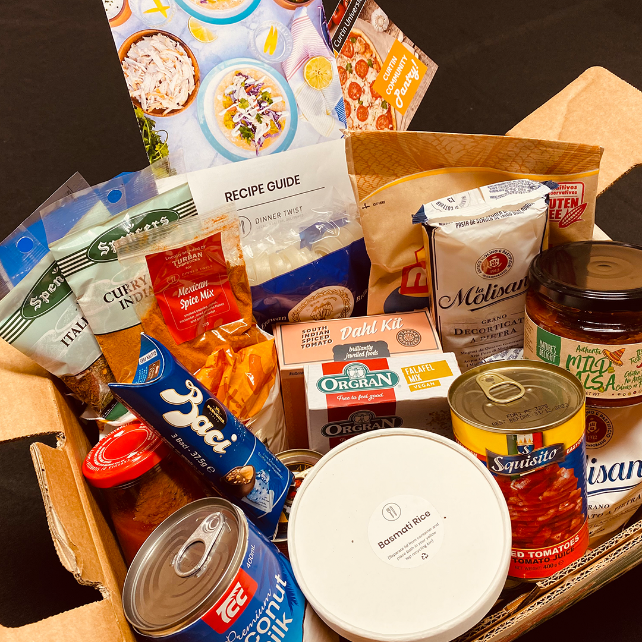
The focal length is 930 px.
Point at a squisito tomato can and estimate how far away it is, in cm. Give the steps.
Location: (529, 456)
Edge pixels: (504, 362), (562, 568)
Apparent size = √((562 − 504)² + (568 − 362)²) = 214 px
Actual size ≈ 11.9 cm
Distance = focal length × actual size / apparent size = 930 × 11.9 / 214 = 51.7 cm
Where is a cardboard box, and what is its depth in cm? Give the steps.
Location: (342, 348)
Edge pixels: (282, 382), (427, 311)
Apparent size = √((427 − 282)² + (382 − 311)²) = 161 px
Actual size ≈ 10.9 cm
Distance = focal length × actual size / apparent size = 930 × 10.9 / 161 = 63.0 cm
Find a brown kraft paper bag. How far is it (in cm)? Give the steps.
Location: (448, 174)
Edge pixels: (361, 218), (600, 157)
Apparent size = √((600 − 361)² + (218 − 157)²) = 247 px
Actual size ≈ 16.3 cm
Distance = focal length × actual size / apparent size = 930 × 16.3 / 247 = 61.4 cm
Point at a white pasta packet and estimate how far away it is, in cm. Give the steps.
Location: (482, 264)
Edge pixels: (463, 370), (499, 183)
Apparent size = √((499 − 463)² + (370 − 183)²) = 190 px
Actual size ≈ 12.4 cm
Distance = focal length × actual size / apparent size = 930 × 12.4 / 190 = 60.7 cm
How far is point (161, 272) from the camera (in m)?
0.591
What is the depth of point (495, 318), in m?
0.638
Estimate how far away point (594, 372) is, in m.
0.563
